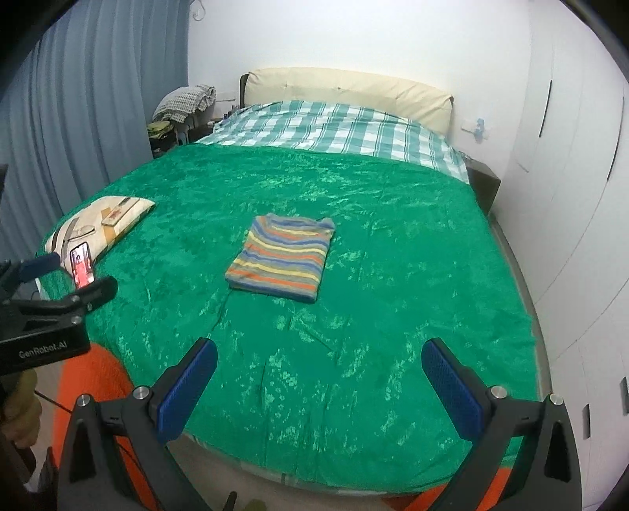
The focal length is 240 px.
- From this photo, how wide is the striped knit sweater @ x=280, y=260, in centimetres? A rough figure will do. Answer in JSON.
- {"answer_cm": 19}
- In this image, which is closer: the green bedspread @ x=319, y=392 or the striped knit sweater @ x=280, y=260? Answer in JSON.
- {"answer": "green bedspread"}
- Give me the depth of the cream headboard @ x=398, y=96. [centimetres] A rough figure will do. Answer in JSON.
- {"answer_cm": 132}
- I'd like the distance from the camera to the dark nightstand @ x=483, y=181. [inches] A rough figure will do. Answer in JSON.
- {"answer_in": 54}
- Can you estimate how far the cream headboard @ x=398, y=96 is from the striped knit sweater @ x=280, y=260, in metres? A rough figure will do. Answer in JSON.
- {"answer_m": 1.58}
